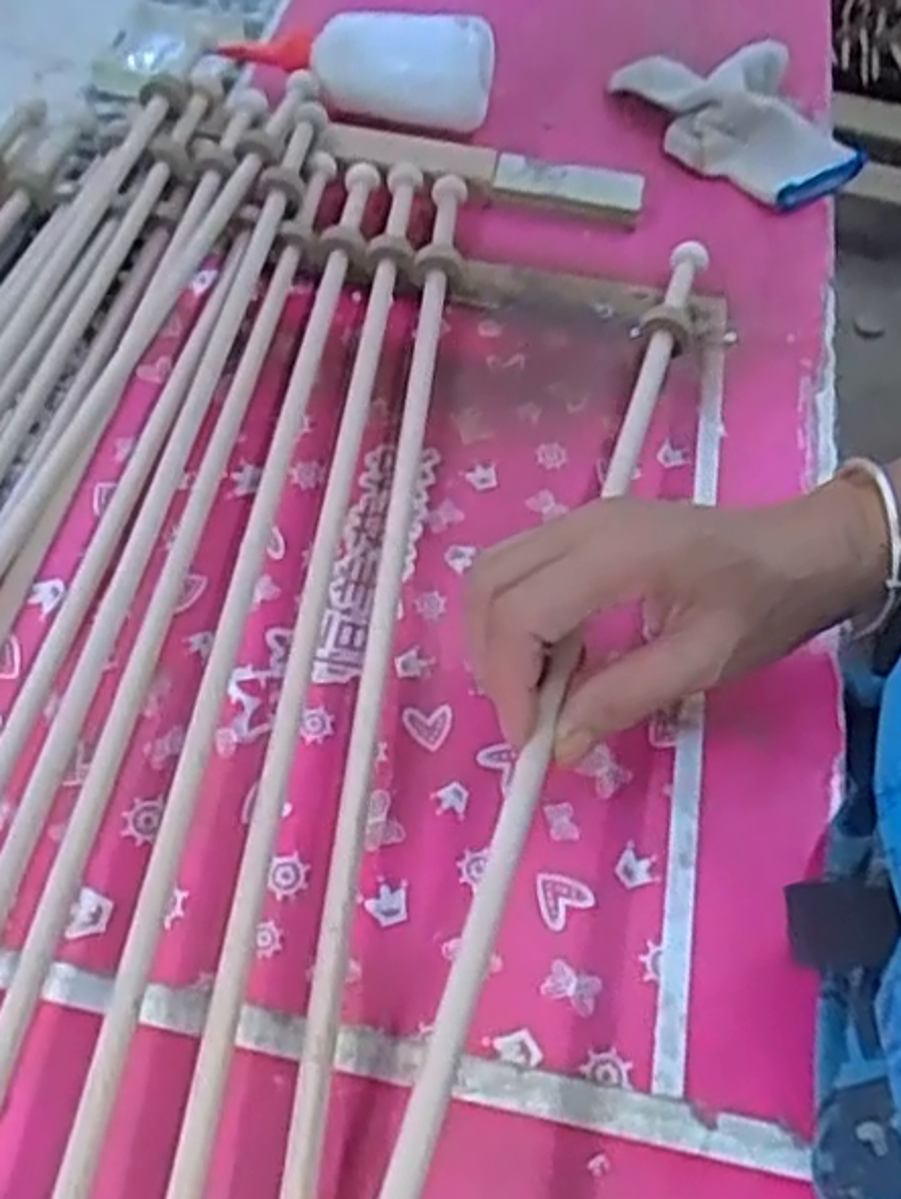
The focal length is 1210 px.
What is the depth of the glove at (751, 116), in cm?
71.4
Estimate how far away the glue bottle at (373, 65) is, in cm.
72.8
